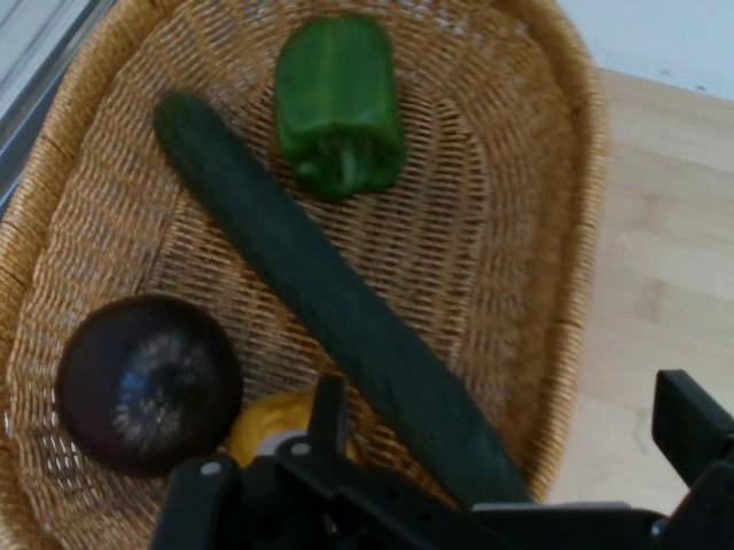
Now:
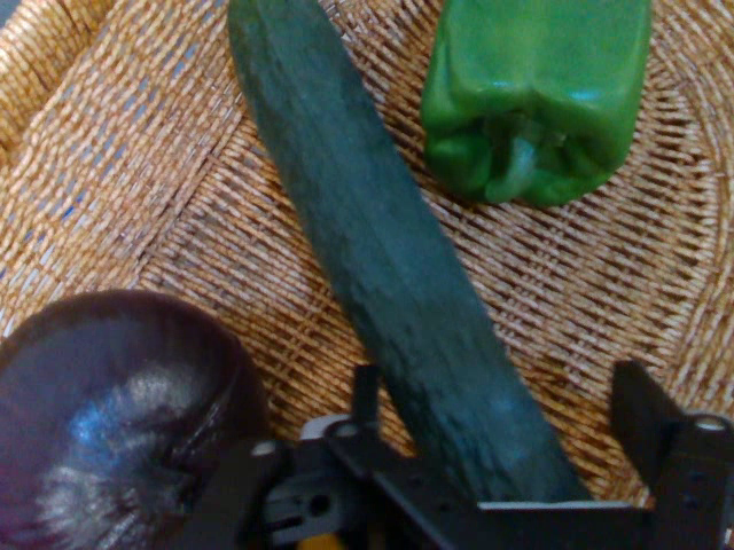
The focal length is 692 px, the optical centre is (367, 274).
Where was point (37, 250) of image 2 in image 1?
[71, 298]
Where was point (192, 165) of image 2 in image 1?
[155, 225]
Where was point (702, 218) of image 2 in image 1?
[480, 170]
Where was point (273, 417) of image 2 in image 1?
[244, 363]
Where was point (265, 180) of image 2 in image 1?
[204, 222]
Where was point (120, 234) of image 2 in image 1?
[121, 279]
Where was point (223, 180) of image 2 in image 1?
[177, 229]
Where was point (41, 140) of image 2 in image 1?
[60, 228]
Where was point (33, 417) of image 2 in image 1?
[97, 367]
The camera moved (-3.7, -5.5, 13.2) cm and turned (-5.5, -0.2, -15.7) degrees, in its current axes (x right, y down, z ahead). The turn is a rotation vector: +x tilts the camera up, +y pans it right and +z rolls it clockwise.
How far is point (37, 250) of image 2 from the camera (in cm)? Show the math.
In image 1: (71, 298)
Lens distortion: small
With the camera's turn undone = (71, 298) rotated by (5.5, 0.2, 15.7) degrees = (85, 151)
Disparity in y = 151 - 250 = -99 px
Pixels from centre = 151 - 274 = -123 px
Depth = (focal length × move down - pixels from centre × move ahead) / disparity = (692 × (-5.5) - (-123) × 13.2) / (-99) = (-3806 - (-1623.6)) / (-99) = -2182.4 / (-99) = 22.0 cm
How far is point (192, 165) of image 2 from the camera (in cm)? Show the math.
In image 1: (155, 225)
Lens distortion: small
With the camera's turn undone = (155, 225) rotated by (5.5, 0.2, 15.7) degrees = (185, 102)
Disparity in y = 102 - 165 = -63 px
Pixels from centre = 102 - 274 = -172 px
Depth = (focal length × move down - pixels from centre × move ahead) / disparity = (692 × (-5.5) - (-172) × 13.2) / (-63) = (-3806 - (-2270.4)) / (-63) = -1535.6 / (-63) = 24.4 cm
